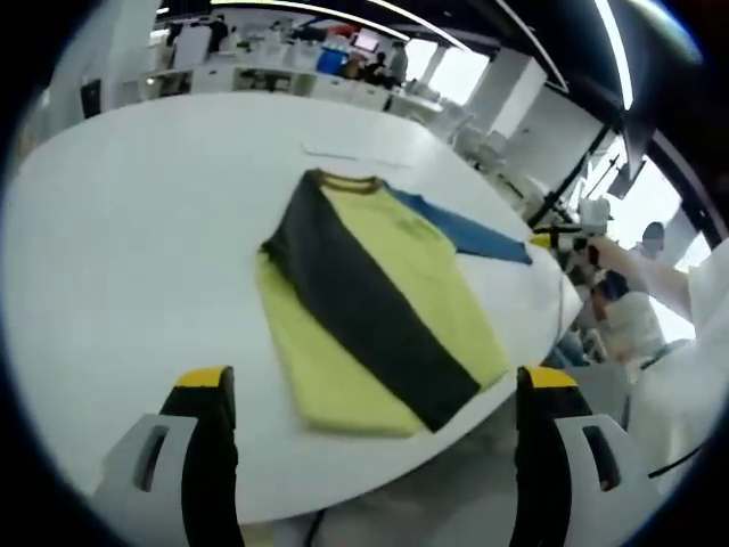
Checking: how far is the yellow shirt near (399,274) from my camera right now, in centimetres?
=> 33 centimetres
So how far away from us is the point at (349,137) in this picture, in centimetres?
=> 63 centimetres
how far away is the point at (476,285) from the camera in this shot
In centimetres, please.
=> 39 centimetres
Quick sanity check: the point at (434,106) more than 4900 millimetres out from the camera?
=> No
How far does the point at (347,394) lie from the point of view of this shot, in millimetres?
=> 202 millimetres
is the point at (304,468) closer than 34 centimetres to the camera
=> Yes
